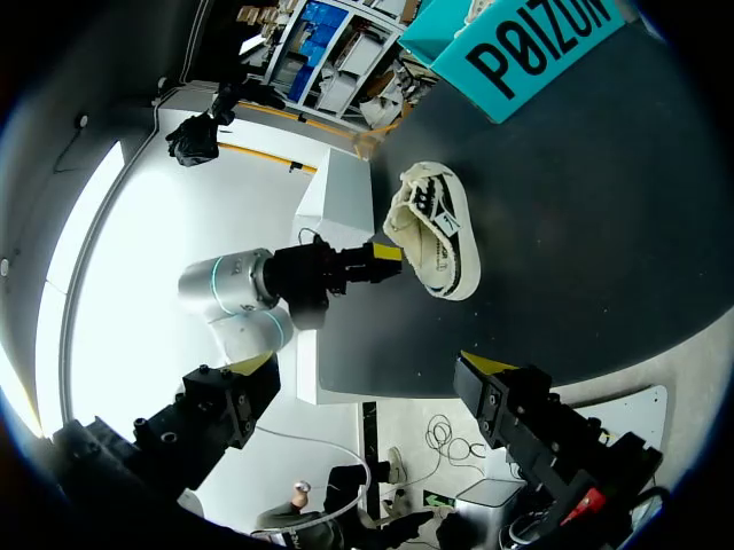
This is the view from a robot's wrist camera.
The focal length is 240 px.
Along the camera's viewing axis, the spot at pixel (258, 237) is 1.7 m out.
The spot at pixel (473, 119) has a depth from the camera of 0.4 m.
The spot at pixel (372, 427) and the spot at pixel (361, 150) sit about 2.5 m from each other.
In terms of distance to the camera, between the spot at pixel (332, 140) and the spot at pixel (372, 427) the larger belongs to the spot at pixel (332, 140).
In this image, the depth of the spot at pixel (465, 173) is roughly 0.4 m.
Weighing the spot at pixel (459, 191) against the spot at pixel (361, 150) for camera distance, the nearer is the spot at pixel (459, 191).
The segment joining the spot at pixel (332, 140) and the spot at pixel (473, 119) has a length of 2.2 m.
